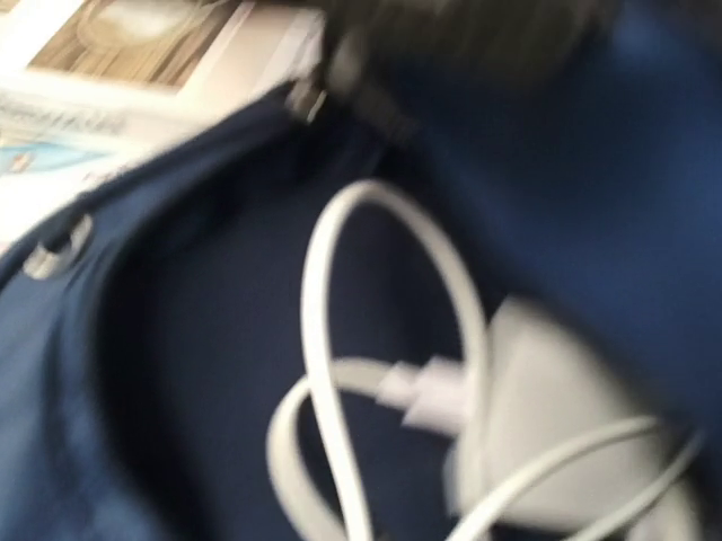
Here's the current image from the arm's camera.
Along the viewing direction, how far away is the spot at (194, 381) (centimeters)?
approx. 12.1 centimeters
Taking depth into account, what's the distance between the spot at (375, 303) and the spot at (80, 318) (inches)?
approx. 2.9 inches
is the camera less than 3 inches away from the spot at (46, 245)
no
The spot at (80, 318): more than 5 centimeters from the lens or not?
yes
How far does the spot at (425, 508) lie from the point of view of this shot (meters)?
approx. 0.129 meters
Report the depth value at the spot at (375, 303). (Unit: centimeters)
approx. 14.9 centimeters
